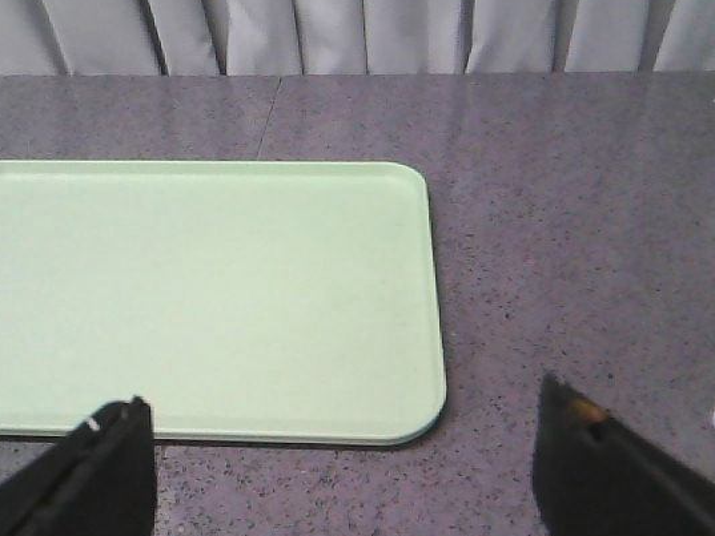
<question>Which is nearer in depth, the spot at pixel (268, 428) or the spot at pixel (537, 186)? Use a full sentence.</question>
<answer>Depth-wise, of the spot at pixel (268, 428) and the spot at pixel (537, 186), the nearer is the spot at pixel (268, 428).</answer>
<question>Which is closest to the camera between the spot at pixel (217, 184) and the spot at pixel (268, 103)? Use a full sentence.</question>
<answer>Of the spot at pixel (217, 184) and the spot at pixel (268, 103), the shallower in depth is the spot at pixel (217, 184).</answer>
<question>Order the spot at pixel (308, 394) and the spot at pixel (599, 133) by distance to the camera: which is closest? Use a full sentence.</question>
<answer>When the spot at pixel (308, 394) and the spot at pixel (599, 133) are compared by distance to the camera, the closer is the spot at pixel (308, 394).</answer>
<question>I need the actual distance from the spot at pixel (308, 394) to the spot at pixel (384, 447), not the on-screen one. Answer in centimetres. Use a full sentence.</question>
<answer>As the crow flies, the spot at pixel (308, 394) to the spot at pixel (384, 447) is 5.1 cm.</answer>
